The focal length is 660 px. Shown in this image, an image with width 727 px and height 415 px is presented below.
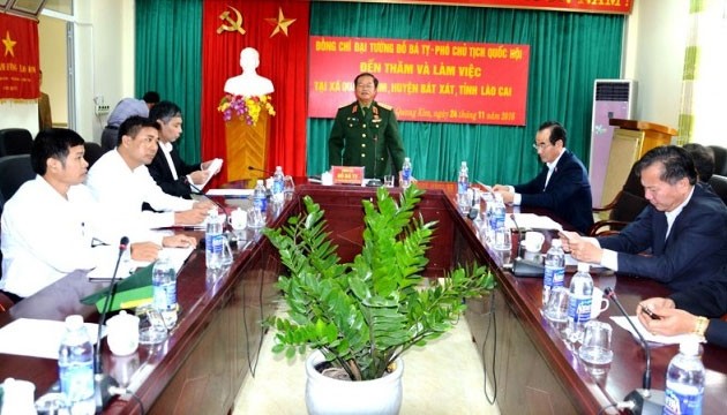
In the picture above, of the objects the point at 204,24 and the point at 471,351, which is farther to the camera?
the point at 204,24

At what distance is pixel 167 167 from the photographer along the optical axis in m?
3.56

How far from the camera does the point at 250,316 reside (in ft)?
8.87

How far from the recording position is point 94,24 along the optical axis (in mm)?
5703

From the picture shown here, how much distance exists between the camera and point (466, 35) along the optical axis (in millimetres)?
6344

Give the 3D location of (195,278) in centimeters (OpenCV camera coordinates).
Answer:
(-53, 22, 206)

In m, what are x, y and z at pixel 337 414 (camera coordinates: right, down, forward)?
(-0.05, 0.43, 1.37)

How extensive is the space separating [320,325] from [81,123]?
198 inches

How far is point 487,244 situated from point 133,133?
1568mm

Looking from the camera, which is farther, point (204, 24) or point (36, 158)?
point (204, 24)

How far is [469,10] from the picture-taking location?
6.33 m

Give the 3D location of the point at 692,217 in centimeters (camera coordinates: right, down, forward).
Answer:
(103, 3, 206)

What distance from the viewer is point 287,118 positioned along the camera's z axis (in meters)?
6.51

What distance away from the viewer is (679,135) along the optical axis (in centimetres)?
507

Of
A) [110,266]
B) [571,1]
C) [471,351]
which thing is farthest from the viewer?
[571,1]

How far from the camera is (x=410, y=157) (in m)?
6.54

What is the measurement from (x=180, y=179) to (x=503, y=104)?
3.66 meters

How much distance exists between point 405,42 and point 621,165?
2.29 m

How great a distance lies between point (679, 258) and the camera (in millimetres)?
2086

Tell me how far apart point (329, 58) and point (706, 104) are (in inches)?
130

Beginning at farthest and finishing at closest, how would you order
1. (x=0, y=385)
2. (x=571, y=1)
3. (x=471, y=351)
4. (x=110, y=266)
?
(x=571, y=1) → (x=471, y=351) → (x=110, y=266) → (x=0, y=385)

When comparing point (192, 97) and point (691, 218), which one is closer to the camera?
point (691, 218)

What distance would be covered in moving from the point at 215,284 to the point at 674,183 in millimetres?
1451
